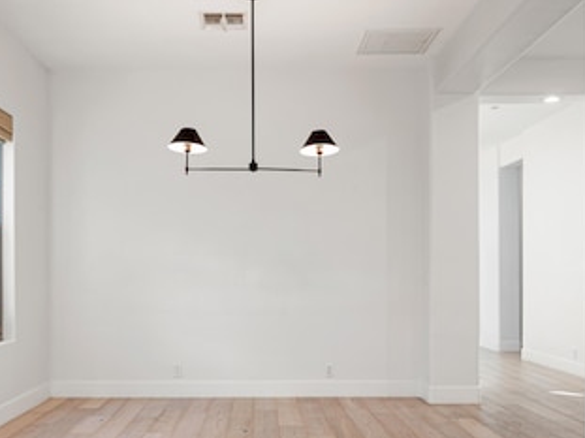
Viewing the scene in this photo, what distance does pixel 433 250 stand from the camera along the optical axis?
20.6ft

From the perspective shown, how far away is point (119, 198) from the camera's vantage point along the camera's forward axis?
644 cm

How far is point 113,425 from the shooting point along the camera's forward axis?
5025mm

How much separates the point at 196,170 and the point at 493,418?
333 cm

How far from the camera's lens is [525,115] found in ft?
30.9

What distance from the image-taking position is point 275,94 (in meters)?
6.64

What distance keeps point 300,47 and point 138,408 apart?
334cm

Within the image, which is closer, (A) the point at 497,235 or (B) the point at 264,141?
(B) the point at 264,141

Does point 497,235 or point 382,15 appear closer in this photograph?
point 382,15

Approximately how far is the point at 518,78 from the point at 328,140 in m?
2.79

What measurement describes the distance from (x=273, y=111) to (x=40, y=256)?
253cm

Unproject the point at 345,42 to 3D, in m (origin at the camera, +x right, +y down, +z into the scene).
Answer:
(0.42, -1.43, 5.88)

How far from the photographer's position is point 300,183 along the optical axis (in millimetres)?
6588

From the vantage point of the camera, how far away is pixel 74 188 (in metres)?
6.42

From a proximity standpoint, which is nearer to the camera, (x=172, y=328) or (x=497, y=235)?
(x=172, y=328)

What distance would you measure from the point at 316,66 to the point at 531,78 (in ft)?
6.58

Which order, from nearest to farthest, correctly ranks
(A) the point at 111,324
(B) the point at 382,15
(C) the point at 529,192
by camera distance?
(B) the point at 382,15, (A) the point at 111,324, (C) the point at 529,192

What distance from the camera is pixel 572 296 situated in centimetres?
851

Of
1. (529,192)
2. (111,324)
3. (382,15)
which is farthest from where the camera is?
(529,192)

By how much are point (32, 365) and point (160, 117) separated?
8.31 ft

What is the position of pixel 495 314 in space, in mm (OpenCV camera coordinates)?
(3284, 1575, 11430)

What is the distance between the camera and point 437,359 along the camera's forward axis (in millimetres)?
6196

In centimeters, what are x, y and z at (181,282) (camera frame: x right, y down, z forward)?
(-104, 60, 642)
